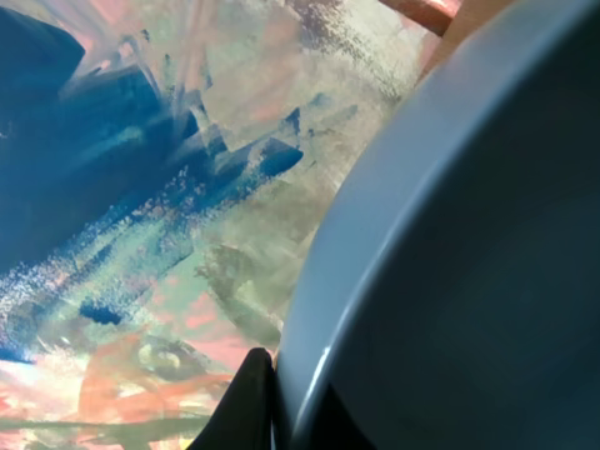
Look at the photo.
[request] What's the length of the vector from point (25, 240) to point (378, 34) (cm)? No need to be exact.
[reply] 47 cm
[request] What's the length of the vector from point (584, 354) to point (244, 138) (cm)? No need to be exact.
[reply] 39 cm
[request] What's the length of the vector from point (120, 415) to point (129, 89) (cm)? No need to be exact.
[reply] 57 cm
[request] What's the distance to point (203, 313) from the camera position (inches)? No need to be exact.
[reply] 24 in
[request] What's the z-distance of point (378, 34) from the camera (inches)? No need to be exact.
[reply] 18 in
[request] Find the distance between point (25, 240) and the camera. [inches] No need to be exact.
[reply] 18 in
